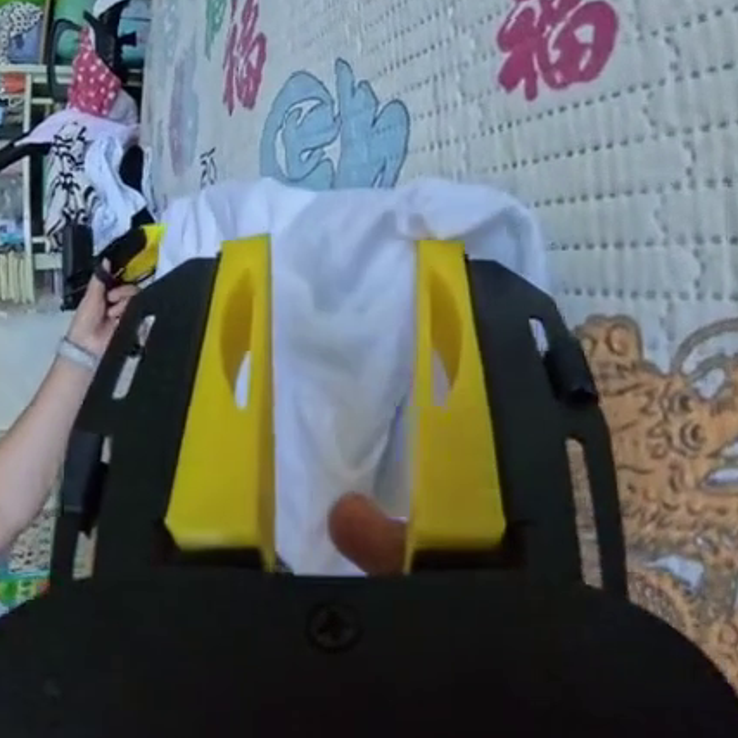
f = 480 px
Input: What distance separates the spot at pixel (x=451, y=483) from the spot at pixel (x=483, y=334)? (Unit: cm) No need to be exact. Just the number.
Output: 3
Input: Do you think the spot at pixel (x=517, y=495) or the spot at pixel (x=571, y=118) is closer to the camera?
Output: spot at pixel (x=517, y=495)
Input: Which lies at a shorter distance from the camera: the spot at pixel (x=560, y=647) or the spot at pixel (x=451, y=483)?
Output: spot at pixel (x=560, y=647)
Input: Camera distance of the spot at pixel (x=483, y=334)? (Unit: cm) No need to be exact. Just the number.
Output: 9
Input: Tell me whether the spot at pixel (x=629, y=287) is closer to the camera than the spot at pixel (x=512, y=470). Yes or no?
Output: No
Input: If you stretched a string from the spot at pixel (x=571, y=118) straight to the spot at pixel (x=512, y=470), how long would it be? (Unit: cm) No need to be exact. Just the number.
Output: 10
